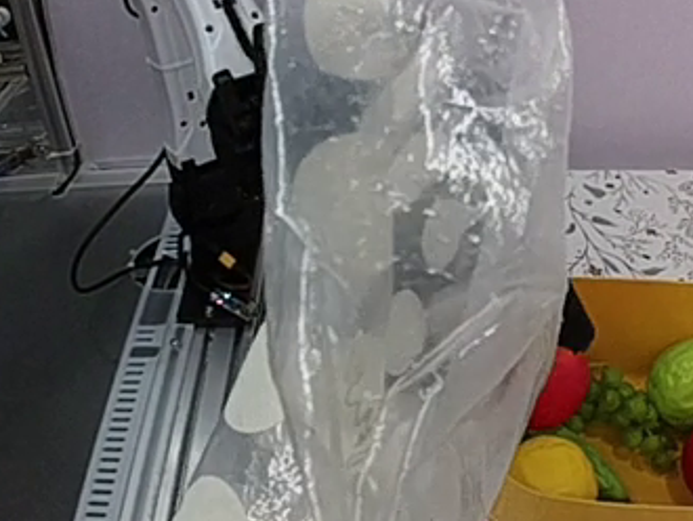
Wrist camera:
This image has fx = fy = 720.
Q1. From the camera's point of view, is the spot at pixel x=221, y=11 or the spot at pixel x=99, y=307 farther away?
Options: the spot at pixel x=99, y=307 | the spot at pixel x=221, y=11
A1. the spot at pixel x=99, y=307

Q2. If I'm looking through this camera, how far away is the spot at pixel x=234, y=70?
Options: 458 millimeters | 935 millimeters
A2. 458 millimeters

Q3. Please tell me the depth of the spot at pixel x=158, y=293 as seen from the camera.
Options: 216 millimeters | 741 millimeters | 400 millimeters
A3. 741 millimeters

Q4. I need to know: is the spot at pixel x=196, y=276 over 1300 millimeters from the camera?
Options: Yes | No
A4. No

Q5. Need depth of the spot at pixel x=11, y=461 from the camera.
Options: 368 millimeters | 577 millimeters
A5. 577 millimeters

